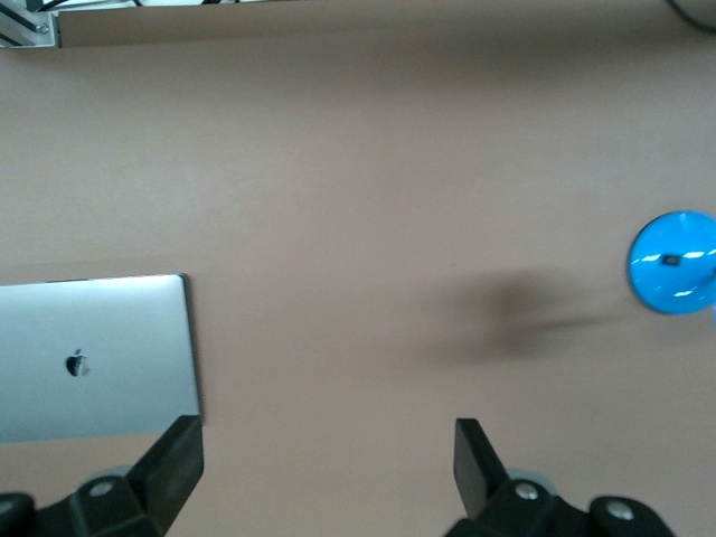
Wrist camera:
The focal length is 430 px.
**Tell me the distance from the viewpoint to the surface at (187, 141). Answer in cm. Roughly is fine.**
~55 centimeters

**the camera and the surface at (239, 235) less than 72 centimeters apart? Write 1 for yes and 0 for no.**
1

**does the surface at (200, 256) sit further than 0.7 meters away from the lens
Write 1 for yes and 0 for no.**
0

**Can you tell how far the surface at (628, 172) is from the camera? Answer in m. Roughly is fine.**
~0.58 meters

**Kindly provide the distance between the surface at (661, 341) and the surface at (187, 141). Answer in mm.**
~697 millimeters

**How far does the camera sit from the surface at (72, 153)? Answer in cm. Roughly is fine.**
~55 centimeters

